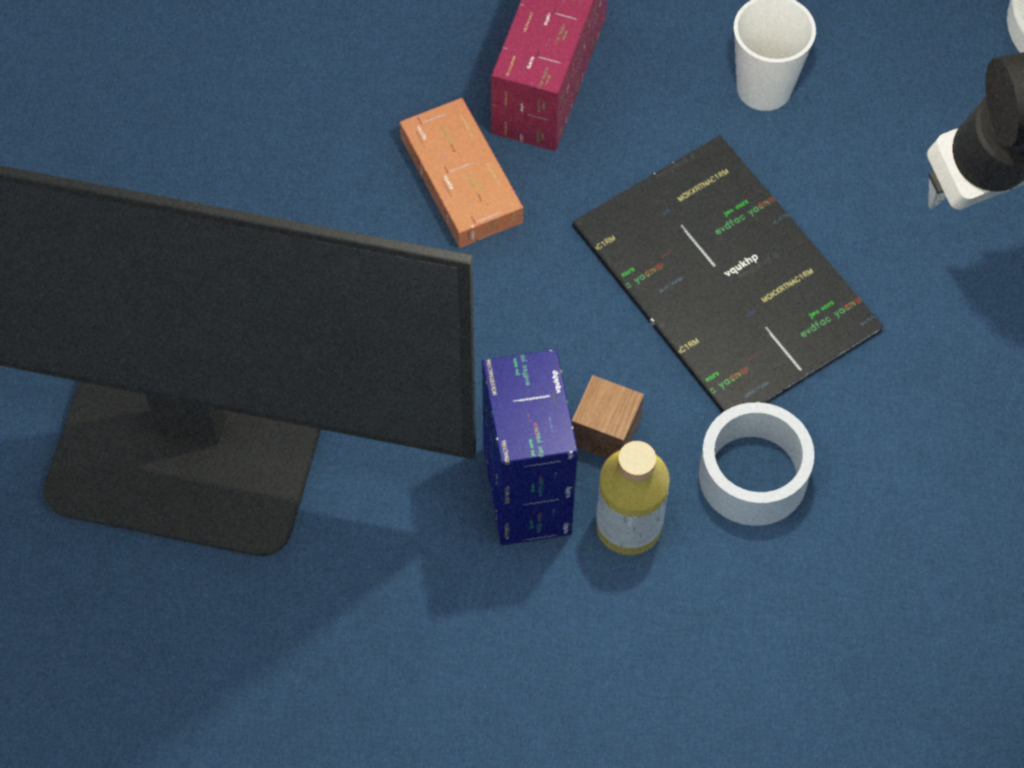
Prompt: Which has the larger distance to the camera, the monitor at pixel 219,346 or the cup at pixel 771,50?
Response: That would be the cup.

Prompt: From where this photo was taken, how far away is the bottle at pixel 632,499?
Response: Around 1.91 meters.

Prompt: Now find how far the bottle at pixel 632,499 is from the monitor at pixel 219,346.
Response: Best guess: 0.36 meters.

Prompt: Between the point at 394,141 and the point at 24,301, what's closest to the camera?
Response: The point at 24,301 is closest.

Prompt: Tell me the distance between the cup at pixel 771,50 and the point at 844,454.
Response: Just about 0.41 meters.

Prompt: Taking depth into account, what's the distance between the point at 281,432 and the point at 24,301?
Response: Straight line: 0.29 meters.

